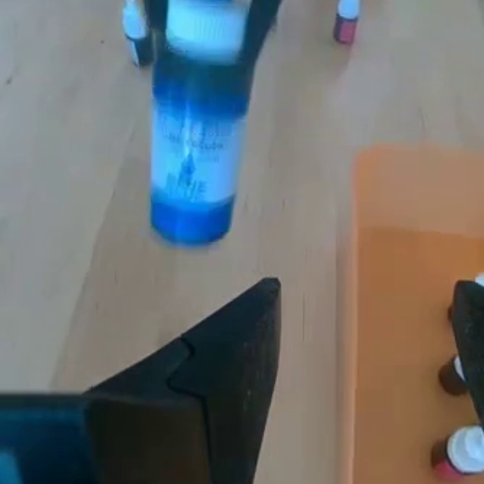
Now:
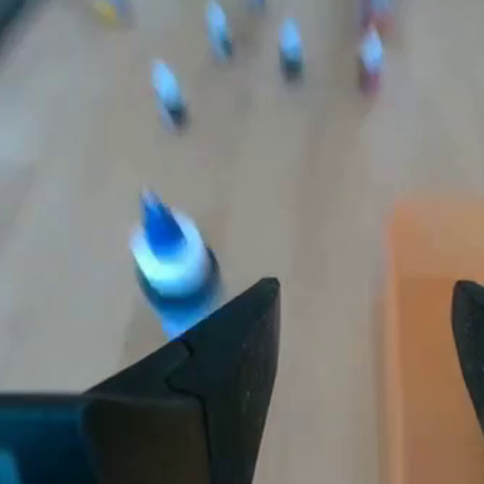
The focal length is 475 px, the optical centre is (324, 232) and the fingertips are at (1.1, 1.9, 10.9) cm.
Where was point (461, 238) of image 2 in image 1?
[425, 190]
